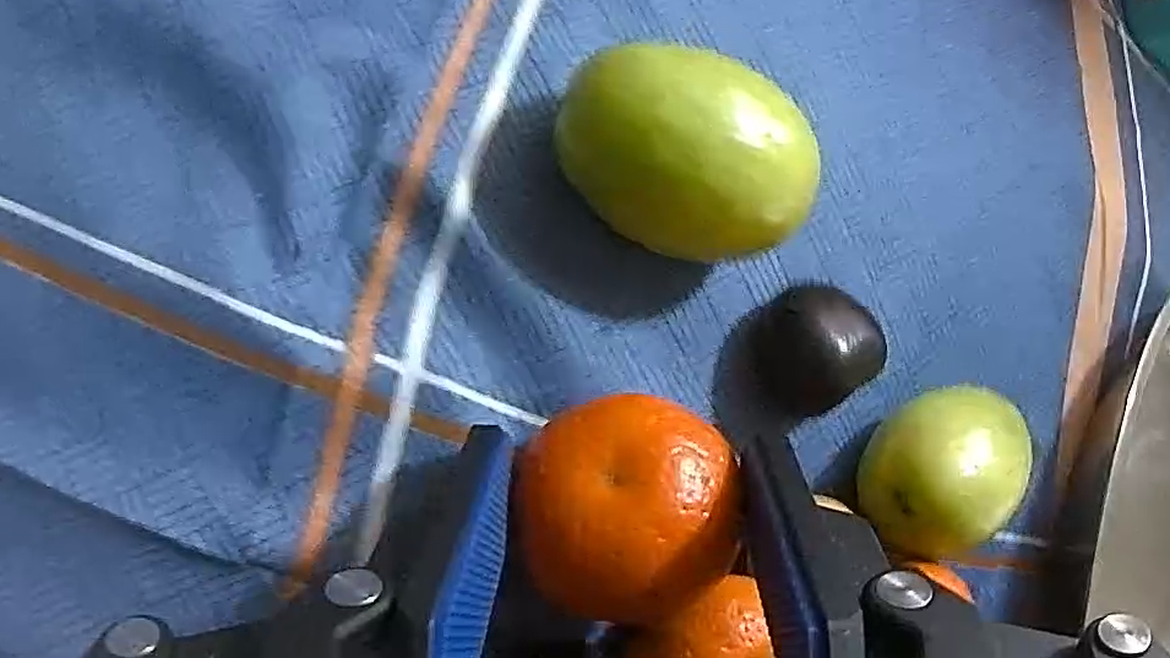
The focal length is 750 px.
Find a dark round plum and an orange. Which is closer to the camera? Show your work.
Dark round plum: at (820, 344), depth ≈ 14.6 cm
Orange: at (629, 488), depth ≈ 10.9 cm
Depths: 10.9 < 14.6
Closer to the camera: orange
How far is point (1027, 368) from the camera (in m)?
0.196
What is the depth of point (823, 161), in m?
0.175
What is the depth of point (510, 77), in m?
0.145
